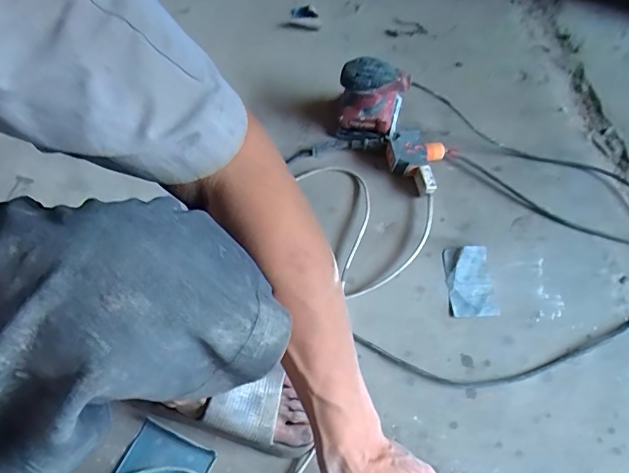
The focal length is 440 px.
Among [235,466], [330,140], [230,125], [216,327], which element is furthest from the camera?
[330,140]

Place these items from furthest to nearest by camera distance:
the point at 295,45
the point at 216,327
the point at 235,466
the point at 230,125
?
the point at 295,45 → the point at 235,466 → the point at 230,125 → the point at 216,327

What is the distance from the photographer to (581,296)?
2.131ft

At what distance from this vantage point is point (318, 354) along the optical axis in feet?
0.98

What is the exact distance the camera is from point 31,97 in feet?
0.64

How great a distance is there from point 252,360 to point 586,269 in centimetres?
62.6

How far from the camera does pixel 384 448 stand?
34.6 cm

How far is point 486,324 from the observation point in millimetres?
653

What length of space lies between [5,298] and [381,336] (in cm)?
51.4

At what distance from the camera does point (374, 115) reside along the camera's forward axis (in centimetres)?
76.3

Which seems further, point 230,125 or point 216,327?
point 230,125

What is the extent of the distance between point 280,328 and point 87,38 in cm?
15.5

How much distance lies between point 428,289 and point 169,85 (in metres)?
0.55

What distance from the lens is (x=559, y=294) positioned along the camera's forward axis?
2.165 ft

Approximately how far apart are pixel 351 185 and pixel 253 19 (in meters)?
0.58

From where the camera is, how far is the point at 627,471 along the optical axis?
565 mm

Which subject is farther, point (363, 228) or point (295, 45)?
point (295, 45)

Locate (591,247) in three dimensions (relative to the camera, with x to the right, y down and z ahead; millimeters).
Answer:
(422, 17, 676)

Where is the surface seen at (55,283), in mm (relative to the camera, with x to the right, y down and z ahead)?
(-114, 21, 195)

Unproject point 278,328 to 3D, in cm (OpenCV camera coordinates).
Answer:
(-1.7, 4.5, 21.8)

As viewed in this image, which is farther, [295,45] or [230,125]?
[295,45]

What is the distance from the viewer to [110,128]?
20.9 cm

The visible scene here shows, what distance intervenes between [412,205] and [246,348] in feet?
1.90
